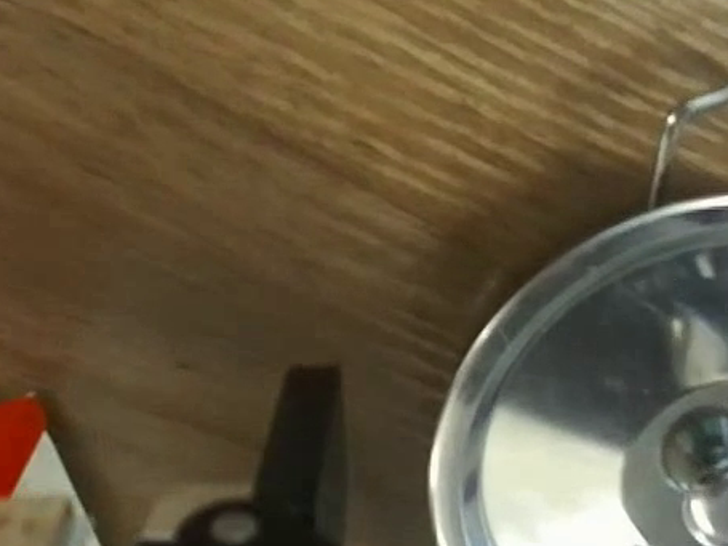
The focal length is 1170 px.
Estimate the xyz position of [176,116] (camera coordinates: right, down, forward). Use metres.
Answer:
(-0.033, -0.028, 0.211)

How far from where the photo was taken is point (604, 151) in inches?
8.41

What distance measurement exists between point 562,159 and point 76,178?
0.09 metres

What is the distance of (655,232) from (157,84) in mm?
90

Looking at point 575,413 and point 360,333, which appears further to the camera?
point 360,333

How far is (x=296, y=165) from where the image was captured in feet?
0.70

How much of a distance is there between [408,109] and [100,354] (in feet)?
0.25

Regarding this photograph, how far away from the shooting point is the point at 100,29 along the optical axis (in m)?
0.21

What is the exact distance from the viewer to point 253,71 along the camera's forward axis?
0.683 ft

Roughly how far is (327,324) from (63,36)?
0.228 feet

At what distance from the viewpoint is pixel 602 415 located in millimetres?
203

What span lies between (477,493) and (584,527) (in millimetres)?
22

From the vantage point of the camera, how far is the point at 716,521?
0.683ft

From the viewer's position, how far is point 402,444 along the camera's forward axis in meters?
0.23

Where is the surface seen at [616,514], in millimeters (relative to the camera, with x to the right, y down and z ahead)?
(46, 44, 208)

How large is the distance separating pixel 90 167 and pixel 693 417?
0.382 ft

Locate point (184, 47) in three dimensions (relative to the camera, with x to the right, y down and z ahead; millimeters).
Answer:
(-31, -39, 207)

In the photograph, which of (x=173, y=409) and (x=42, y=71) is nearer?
(x=42, y=71)

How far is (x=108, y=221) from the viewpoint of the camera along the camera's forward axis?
218 millimetres

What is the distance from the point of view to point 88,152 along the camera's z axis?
0.21 meters

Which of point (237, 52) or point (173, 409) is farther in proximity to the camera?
point (173, 409)
